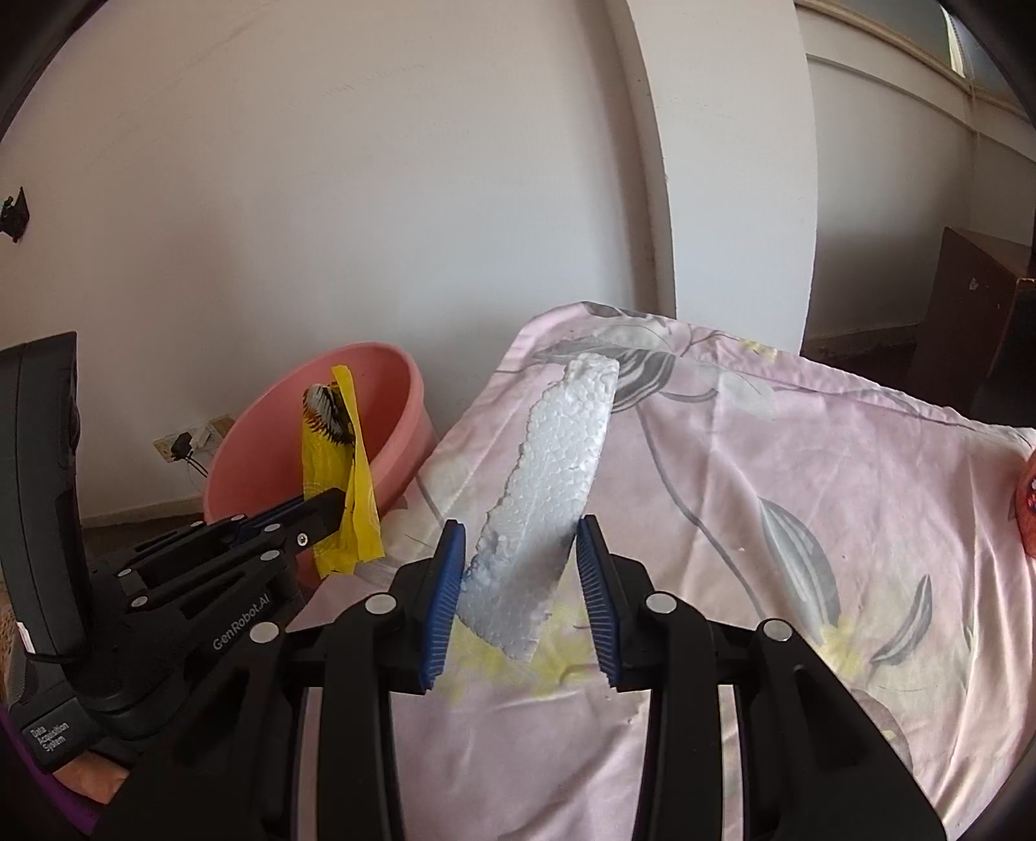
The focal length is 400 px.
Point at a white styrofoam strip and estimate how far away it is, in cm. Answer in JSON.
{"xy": [550, 490], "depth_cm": 12.2}
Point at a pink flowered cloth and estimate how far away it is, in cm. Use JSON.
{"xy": [809, 518], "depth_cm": 17.5}
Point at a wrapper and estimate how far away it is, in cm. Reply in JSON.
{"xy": [336, 466], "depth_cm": 17.2}
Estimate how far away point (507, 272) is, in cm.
63.6
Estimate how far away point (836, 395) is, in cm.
21.5
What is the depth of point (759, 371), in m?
0.246
